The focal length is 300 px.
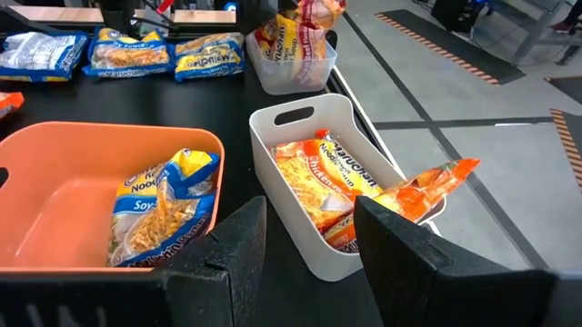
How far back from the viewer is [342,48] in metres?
2.492

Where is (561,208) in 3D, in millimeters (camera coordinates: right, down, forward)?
(1390, 235, 1494)

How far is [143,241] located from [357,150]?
0.255 m

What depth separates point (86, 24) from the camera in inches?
22.43

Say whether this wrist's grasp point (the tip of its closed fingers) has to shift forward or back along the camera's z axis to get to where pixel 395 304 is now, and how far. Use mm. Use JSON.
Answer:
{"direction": "back", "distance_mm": 31}

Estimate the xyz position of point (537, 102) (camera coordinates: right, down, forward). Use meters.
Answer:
(1.846, -0.446, 2.172)

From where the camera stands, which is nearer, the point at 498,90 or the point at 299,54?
the point at 299,54

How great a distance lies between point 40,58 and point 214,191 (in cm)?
39.6

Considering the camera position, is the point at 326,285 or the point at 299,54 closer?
the point at 326,285

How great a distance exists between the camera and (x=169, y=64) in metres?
0.503

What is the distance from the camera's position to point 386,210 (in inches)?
3.64

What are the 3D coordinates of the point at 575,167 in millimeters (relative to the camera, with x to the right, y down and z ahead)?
(1675, 31, 1716)

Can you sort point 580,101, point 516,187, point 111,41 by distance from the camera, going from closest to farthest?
point 111,41 → point 516,187 → point 580,101

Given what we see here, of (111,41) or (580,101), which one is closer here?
(111,41)

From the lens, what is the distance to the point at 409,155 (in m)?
1.648

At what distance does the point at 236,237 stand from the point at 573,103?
3.070 metres

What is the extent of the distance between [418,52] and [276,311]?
279.2 cm

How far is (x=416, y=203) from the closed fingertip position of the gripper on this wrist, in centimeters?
14.7

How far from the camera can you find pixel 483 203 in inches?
57.77

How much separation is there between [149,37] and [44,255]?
0.401m

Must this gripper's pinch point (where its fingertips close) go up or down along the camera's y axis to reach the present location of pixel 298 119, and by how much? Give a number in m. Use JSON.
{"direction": "up", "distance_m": 0.075}

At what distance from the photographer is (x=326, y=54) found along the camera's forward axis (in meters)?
0.455

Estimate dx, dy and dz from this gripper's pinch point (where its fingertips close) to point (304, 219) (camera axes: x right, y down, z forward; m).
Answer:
(0.003, 0.031, 0.150)

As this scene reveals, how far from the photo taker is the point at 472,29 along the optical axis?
290.4cm

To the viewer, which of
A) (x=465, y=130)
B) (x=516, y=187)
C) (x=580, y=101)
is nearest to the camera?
(x=516, y=187)

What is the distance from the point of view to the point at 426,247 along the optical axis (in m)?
0.068

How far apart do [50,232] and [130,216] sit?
0.091 m
